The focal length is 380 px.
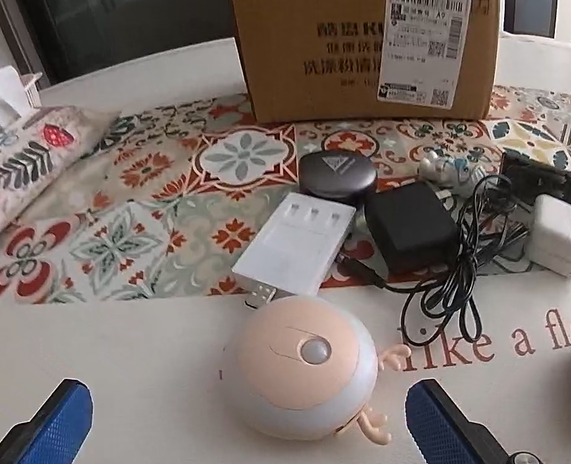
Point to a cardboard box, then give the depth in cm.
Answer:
(368,40), 29.3 cm

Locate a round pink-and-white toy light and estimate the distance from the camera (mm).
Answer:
(303, 381), 148 mm

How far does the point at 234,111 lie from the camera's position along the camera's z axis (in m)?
0.40

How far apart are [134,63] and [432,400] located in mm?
744

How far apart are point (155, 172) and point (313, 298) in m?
0.22

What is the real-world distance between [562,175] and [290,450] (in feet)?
0.84

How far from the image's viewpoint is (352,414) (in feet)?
0.48

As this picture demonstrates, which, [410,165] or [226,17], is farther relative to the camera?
[226,17]

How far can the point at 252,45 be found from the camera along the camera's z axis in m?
0.30

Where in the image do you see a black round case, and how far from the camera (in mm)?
(337, 173), 252 mm

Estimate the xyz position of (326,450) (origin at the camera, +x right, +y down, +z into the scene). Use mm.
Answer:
(21, 99, 153)

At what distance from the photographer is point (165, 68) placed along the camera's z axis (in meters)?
0.58

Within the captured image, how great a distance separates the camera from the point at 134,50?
2.322 ft

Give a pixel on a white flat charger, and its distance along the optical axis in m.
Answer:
[297, 244], 0.224 m

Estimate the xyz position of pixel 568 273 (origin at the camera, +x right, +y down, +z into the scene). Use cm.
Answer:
(18.5, 2.0, 19.7)

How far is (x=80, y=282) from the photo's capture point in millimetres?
246

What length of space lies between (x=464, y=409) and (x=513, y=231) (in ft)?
0.39

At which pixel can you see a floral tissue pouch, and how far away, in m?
[18, 164], 0.309 m

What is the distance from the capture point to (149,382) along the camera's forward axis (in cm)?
18.7

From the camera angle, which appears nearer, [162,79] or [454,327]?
[454,327]

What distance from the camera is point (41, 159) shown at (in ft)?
1.08

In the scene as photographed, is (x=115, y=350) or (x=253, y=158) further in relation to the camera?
(x=253, y=158)
